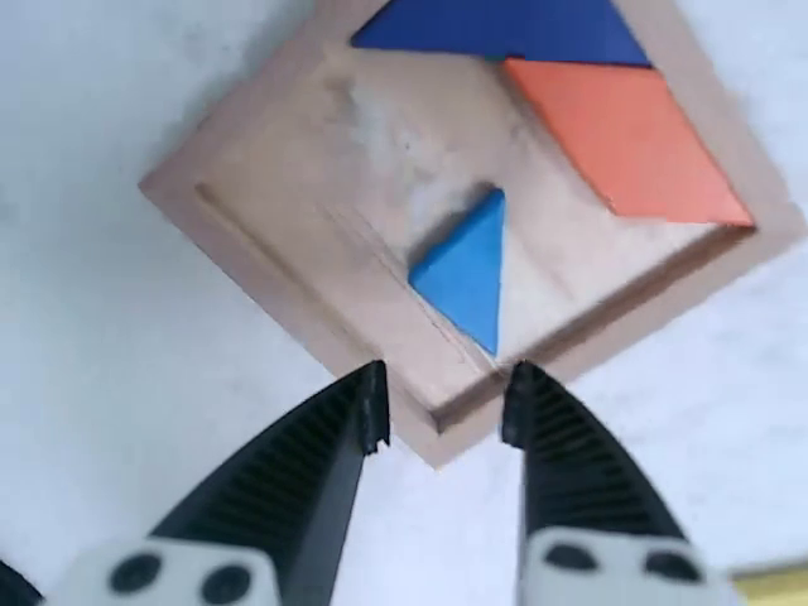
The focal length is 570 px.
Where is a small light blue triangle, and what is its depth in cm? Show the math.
Pixel: (467, 268)
Edge pixels: (411, 268), (500, 273)
Size in the image = sqrt((500 - 411)^2 + (273 - 268)^2) = 89 px
Actual size: about 2.6 cm
Depth = focal length * actual size / size in the image = 570 * 2.6 / 89 = 16.7 cm
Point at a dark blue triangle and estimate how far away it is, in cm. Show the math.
Pixel: (505, 32)
Edge pixels: (367, 22), (631, 33)
Size in the image = sqrt((631 - 367)^2 + (33 - 22)^2) = 264 px
Actual size: about 6.5 cm
Depth = focal length * actual size / size in the image = 570 * 6.5 / 264 = 14.0 cm
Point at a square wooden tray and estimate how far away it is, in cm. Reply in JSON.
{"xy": [289, 303], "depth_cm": 17.5}
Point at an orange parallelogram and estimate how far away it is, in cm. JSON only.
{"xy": [625, 126], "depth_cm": 15.0}
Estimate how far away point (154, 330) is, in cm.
18.0
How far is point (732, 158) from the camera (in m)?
0.15
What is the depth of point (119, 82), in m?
0.15
